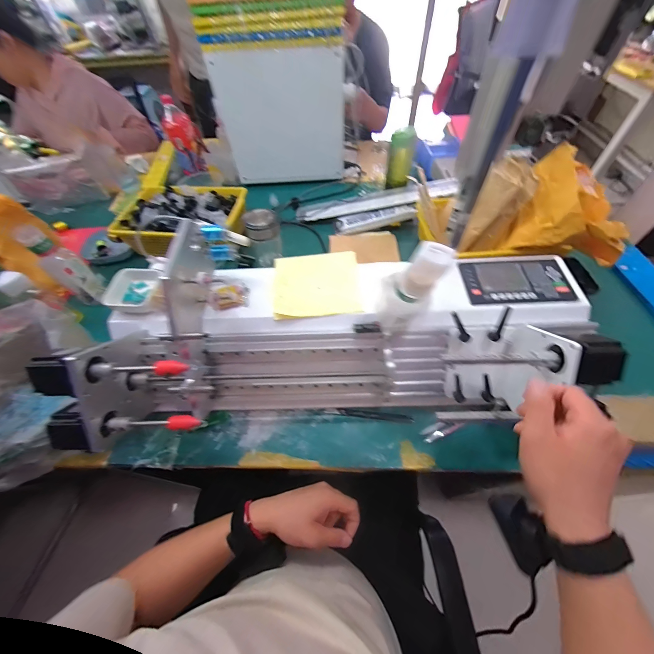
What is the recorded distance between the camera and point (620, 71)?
5.223 ft

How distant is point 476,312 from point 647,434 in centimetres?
24.7

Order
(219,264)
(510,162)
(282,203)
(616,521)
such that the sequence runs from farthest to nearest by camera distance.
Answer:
(616,521) > (282,203) > (219,264) > (510,162)

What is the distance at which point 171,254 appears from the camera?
0.39m

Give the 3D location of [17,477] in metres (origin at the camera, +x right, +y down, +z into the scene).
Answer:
(-0.503, 0.244, 0.453)

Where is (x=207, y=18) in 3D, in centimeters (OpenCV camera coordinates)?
(-30.6, -79.2, 71.6)

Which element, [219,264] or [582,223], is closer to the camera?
[582,223]

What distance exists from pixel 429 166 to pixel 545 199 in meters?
0.51

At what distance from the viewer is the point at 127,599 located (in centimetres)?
31.8

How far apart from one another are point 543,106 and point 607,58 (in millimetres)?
117

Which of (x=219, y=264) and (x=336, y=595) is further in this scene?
(x=219, y=264)

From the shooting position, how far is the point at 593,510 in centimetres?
24.7

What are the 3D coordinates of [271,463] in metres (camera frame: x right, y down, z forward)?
(-0.095, 0.232, 0.474)

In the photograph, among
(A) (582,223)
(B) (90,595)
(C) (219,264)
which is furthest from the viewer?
(C) (219,264)

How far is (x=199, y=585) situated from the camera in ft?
1.29

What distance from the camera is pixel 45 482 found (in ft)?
4.44

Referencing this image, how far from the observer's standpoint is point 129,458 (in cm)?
49.8

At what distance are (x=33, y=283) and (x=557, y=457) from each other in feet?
3.37

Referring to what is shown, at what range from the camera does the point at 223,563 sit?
41.2cm

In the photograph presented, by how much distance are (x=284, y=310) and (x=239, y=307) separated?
8.4cm

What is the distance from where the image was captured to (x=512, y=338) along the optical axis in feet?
1.46

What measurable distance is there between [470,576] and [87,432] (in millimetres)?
991
